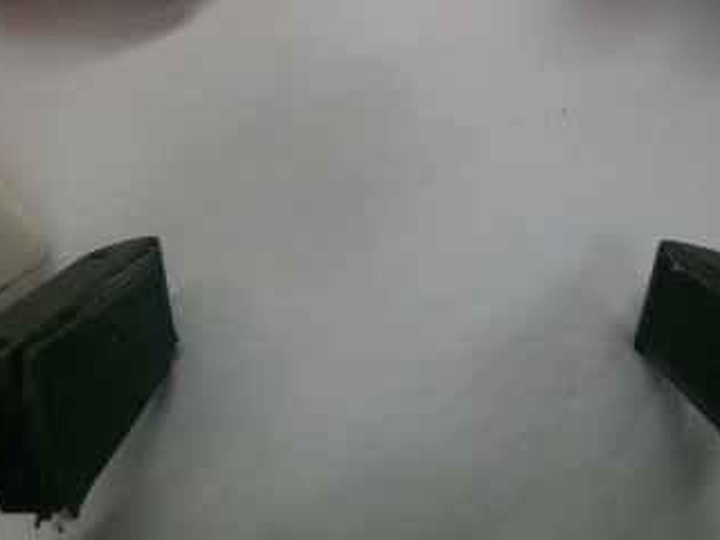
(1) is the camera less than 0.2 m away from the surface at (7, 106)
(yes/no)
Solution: Yes.
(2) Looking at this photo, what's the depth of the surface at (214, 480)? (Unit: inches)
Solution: 3.5 in.
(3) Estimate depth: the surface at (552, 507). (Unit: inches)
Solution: 3.4 in.
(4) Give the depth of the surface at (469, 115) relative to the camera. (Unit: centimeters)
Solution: 12.1 cm.
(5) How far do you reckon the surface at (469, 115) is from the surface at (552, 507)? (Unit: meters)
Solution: 0.089 m.
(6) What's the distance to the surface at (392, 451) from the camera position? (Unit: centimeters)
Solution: 9.0 cm.
